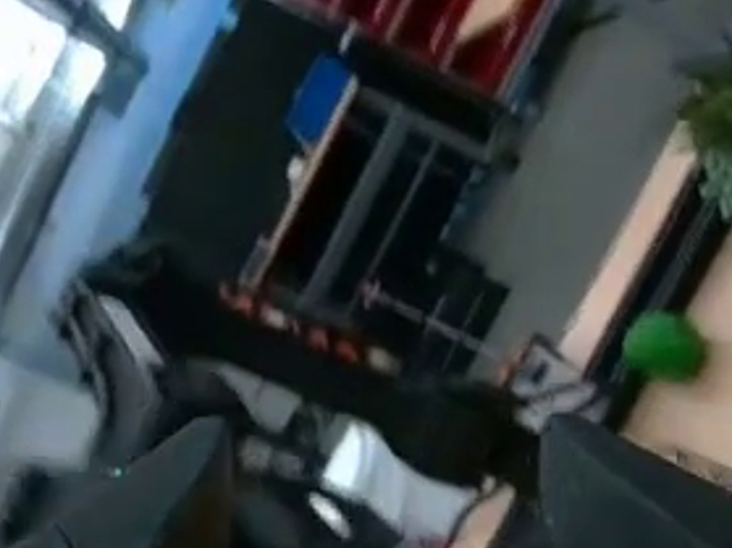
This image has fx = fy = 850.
I'm trying to tell which is farther from the camera, point column 234, row 140 or point column 345, row 363. Tell me briefly.
Answer: The farther one is point column 234, row 140.
Point column 205, row 355 — depth? Tell me briefly.
Answer: Maybe 2.1 feet.
Figure out whether point column 150, row 268 or point column 142, row 197 is nearer the camera. Tell me briefly.
Answer: Pretty sure it's point column 150, row 268.
What's the camera depth reading for point column 135, row 108? Tell me briefly.
Answer: That's 15.4 feet.
Depth to point column 276, row 142, please. Tell me briefly.
Answer: Looks like 14.4 feet.
